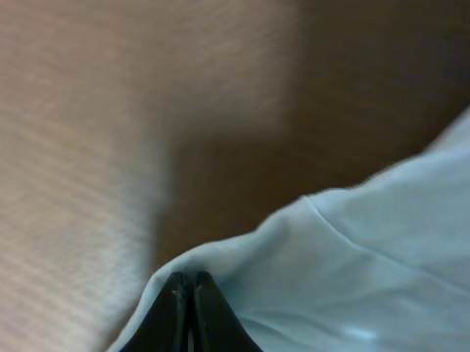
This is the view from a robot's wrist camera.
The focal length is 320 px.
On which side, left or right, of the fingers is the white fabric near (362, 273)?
Right

